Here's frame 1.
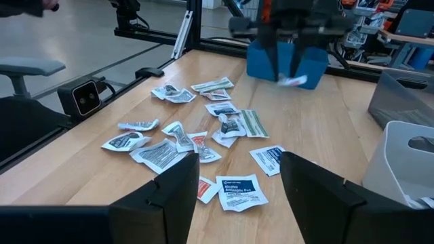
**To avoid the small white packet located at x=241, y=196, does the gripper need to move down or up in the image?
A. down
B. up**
B

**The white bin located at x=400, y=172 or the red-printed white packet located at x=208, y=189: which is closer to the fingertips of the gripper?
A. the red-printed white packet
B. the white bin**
A

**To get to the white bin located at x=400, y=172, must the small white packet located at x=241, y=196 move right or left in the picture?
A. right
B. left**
A

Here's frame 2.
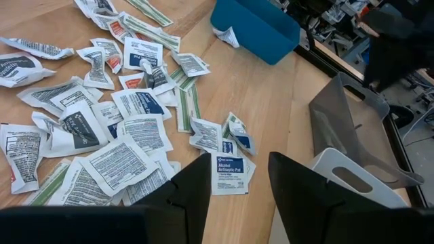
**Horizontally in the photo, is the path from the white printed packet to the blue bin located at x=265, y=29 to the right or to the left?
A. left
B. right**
B

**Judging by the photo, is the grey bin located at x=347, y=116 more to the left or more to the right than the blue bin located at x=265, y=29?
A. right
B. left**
A

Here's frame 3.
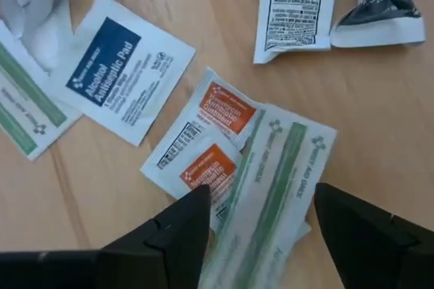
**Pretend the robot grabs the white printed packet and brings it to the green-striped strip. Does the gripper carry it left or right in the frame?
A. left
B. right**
A

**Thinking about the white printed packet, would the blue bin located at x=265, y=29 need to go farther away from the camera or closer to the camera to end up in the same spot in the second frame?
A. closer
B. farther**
A

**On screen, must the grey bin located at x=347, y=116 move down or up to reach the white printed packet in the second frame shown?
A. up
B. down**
A

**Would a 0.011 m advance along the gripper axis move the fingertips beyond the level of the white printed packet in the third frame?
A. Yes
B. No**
B

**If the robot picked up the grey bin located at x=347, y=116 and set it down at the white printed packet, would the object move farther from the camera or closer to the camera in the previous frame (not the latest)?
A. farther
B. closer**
B

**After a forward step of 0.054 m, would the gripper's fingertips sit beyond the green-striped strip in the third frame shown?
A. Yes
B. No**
A

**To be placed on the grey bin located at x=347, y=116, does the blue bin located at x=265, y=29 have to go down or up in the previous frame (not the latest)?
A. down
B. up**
A

